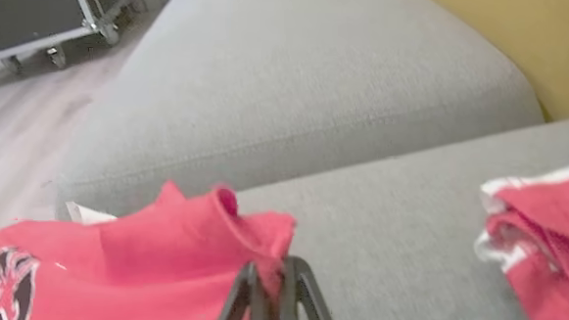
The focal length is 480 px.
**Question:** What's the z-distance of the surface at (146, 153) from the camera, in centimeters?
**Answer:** about 52.8 cm

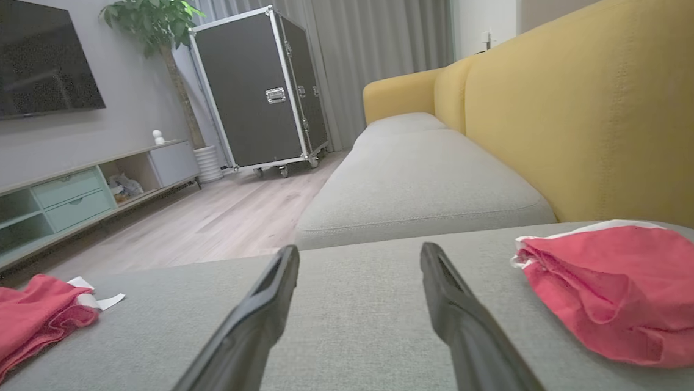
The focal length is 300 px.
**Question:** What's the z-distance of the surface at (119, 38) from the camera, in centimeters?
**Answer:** about 274.6 cm

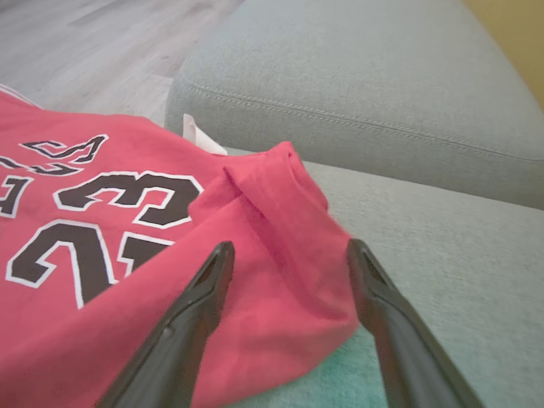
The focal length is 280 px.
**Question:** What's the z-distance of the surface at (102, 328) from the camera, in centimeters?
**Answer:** about 9.6 cm

